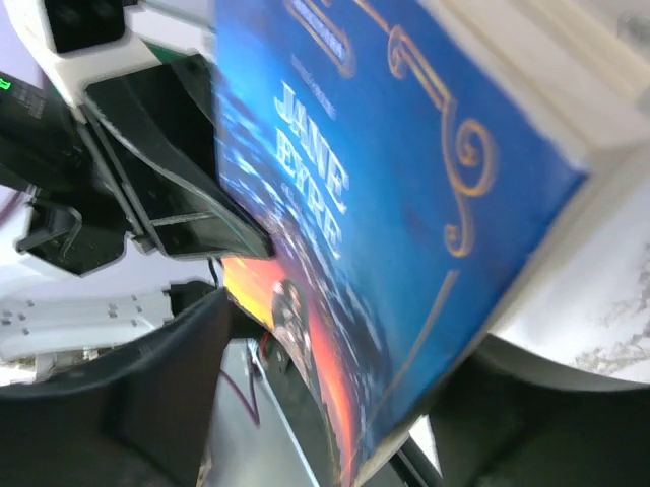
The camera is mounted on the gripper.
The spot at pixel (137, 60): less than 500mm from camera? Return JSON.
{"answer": true}
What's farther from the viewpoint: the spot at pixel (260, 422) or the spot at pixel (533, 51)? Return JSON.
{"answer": "spot at pixel (260, 422)"}
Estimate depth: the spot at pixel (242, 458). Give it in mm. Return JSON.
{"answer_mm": 648}
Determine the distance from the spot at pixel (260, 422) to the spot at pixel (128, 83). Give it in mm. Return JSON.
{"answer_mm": 530}
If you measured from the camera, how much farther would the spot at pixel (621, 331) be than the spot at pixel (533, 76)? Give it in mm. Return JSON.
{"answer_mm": 166}
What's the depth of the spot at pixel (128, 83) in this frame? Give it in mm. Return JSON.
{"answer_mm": 201}
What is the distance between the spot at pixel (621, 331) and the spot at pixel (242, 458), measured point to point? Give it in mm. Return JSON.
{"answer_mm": 604}
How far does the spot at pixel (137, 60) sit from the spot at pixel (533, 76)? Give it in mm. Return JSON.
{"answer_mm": 227}
